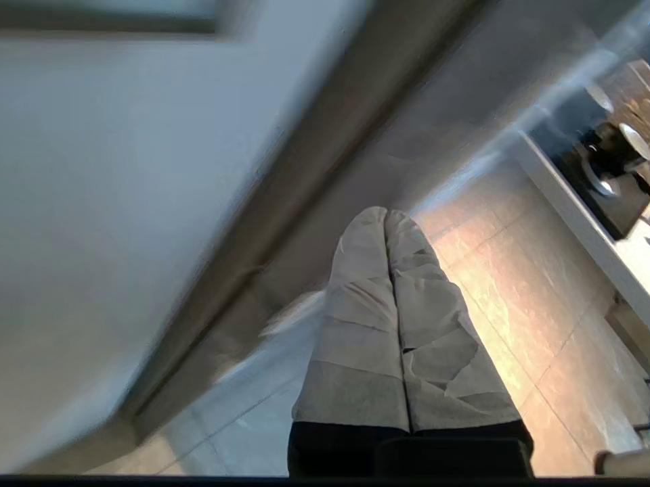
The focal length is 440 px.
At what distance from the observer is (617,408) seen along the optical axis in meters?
1.906

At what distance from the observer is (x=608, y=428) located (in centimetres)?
181.3

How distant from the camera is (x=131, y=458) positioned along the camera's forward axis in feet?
3.365

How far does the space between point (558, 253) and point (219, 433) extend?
200.2 centimetres

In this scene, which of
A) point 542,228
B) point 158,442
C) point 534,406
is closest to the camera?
point 158,442

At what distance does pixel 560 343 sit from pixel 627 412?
1.434 ft

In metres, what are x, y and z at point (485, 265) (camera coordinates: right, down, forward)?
(0.743, 0.100, 2.009)

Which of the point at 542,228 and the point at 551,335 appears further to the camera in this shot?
the point at 542,228

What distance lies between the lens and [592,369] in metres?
1.964

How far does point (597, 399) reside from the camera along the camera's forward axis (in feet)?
6.166

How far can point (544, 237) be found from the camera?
2.359 m

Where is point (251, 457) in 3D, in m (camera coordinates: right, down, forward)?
(-0.189, 0.553, 1.140)

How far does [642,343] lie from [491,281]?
1.022 metres

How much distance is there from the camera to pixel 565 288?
2.201 m

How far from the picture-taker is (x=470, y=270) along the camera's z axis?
1943 millimetres

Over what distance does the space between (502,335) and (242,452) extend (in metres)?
1.187

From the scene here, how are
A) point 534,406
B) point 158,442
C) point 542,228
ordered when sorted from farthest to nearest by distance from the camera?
point 542,228
point 534,406
point 158,442

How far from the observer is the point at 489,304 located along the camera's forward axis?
1885mm

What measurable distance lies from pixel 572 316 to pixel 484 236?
23.23 inches

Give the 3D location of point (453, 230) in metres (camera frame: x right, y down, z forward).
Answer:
(0.596, -0.060, 2.030)

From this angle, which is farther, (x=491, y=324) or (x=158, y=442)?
(x=491, y=324)

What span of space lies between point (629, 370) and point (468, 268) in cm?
100.5
